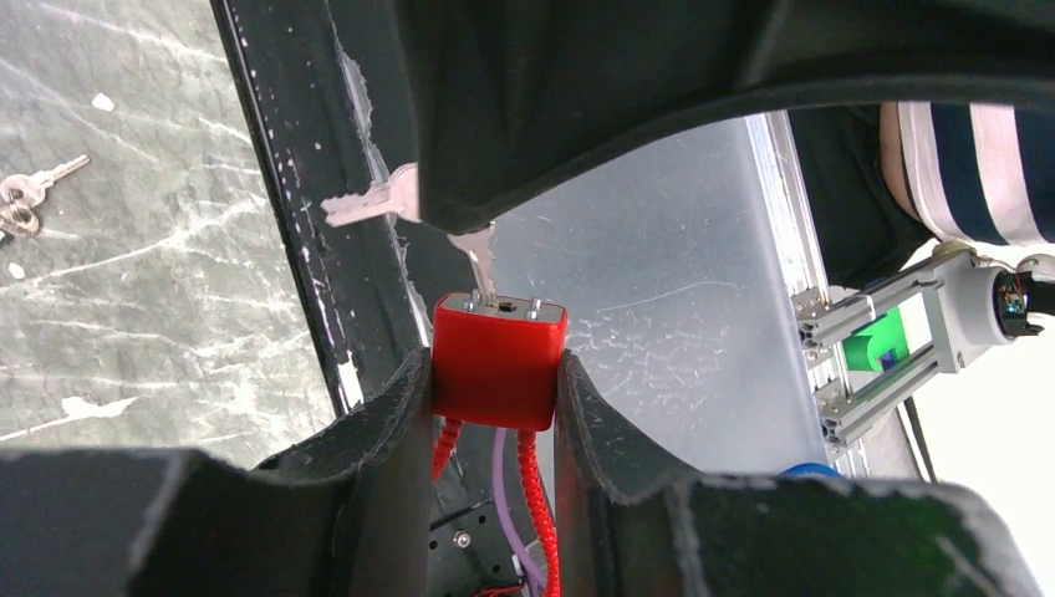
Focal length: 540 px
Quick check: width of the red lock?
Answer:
The real width of the red lock is roughly 32 millimeters.
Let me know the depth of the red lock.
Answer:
The red lock has a depth from the camera of 131 millimeters.
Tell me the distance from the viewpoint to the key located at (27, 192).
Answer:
Seen from the camera, the key located at (27, 192) lies at a depth of 289 millimeters.
